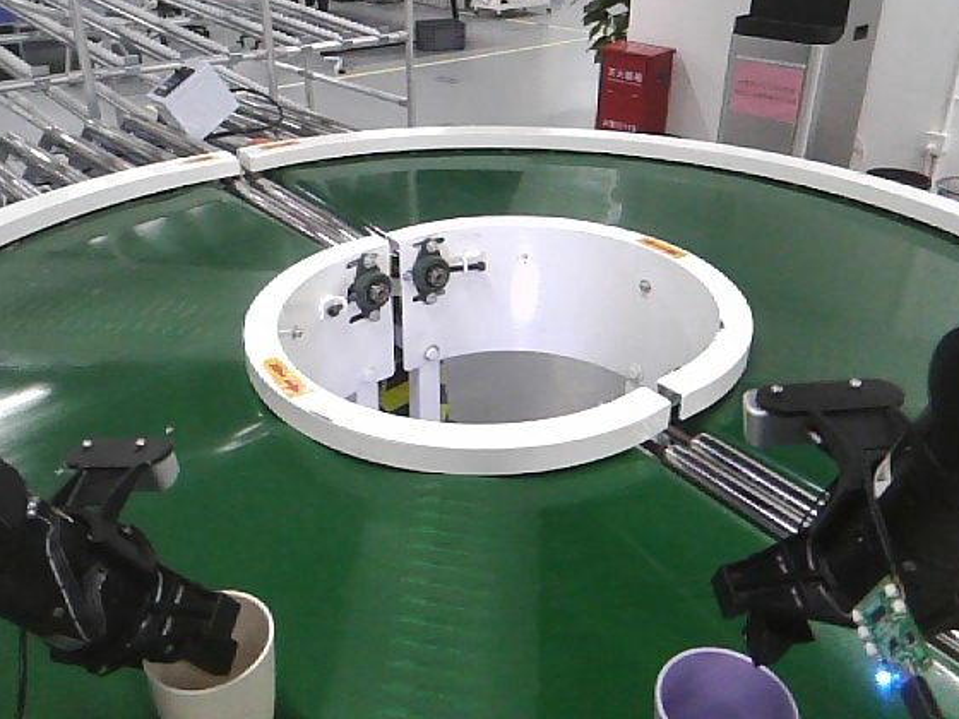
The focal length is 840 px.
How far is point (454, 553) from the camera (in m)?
0.730
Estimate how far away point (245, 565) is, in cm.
72.0
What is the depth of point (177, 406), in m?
0.945
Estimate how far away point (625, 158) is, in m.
1.760
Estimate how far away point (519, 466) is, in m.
0.811
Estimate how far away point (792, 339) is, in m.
1.088
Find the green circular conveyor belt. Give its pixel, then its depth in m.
(838, 285), 1.238 m
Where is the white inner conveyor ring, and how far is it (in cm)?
(471, 344), 140.2 cm
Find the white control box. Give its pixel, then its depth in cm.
(196, 101), 202.3 cm
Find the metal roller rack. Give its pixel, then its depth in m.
(81, 43), 2.263 m
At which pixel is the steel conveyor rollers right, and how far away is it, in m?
(785, 504), 0.807 m
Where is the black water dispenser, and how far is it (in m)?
(788, 84), 3.320 m
